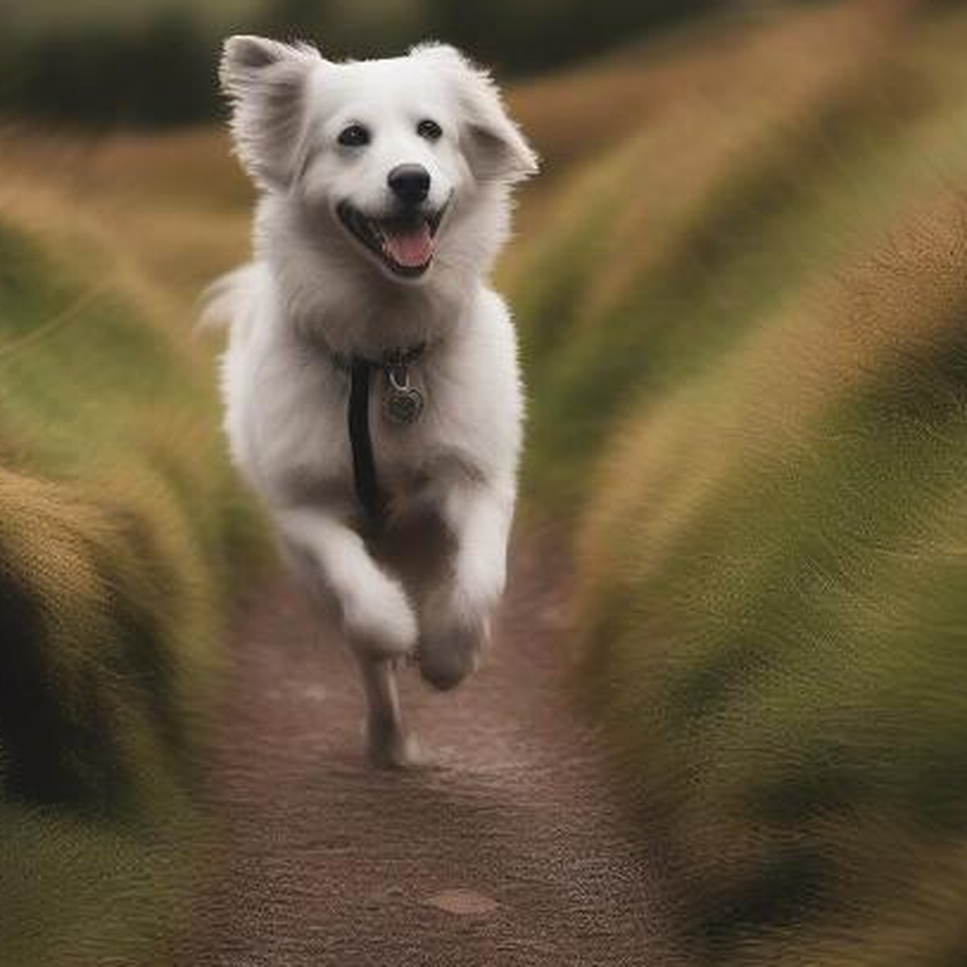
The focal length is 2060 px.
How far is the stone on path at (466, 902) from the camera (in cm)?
446.5
